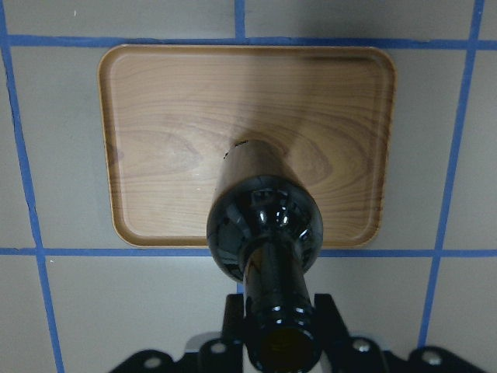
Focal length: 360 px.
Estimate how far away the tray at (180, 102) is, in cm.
39.8
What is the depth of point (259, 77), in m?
0.38
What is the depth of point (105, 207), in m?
0.42
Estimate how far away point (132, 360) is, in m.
0.11
